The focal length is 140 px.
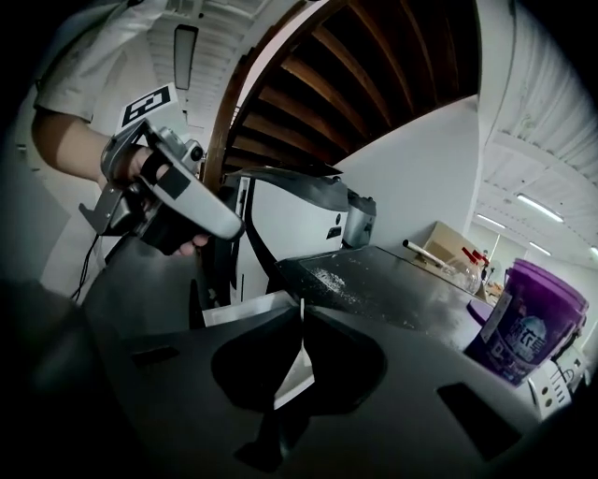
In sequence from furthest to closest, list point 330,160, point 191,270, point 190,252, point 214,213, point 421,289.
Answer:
point 330,160
point 191,270
point 421,289
point 190,252
point 214,213

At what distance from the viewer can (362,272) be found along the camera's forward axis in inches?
12.81

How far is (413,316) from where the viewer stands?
19.6 cm

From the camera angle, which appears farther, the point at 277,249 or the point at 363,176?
the point at 363,176

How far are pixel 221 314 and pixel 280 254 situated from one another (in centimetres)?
35.7

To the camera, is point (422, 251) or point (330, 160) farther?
point (330, 160)

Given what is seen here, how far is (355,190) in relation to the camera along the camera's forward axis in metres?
1.605

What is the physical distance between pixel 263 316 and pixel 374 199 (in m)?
1.679

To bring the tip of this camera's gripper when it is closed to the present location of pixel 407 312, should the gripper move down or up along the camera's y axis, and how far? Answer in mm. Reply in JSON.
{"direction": "down", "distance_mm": 82}

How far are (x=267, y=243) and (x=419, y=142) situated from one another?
1.661 metres

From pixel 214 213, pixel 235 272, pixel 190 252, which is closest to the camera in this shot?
pixel 214 213

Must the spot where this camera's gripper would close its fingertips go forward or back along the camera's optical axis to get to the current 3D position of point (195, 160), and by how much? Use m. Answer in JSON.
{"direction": "forward", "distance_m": 0.030}

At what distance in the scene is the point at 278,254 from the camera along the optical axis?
53.4 centimetres

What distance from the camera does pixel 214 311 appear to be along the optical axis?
18.2 cm

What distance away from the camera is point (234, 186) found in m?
0.623

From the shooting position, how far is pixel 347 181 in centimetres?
166.5

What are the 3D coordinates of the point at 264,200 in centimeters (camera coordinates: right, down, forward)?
(-14.4, -14.3, 52.4)

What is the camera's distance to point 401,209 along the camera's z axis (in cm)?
126.3

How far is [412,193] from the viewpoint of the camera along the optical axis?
115.8 cm

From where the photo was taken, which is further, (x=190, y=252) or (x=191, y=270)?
(x=191, y=270)

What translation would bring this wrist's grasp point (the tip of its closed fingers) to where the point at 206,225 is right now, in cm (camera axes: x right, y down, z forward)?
(-6.8, -6.3, -0.9)

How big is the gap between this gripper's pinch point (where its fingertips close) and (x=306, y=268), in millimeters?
179

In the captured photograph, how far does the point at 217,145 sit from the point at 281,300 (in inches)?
59.25

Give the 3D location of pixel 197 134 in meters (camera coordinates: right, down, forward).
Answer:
(-2.967, -2.940, 2.931)

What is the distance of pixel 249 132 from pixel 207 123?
3753mm

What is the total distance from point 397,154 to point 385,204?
0.544m

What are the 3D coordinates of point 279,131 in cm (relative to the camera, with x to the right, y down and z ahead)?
(-21.3, -100.5, 114.5)
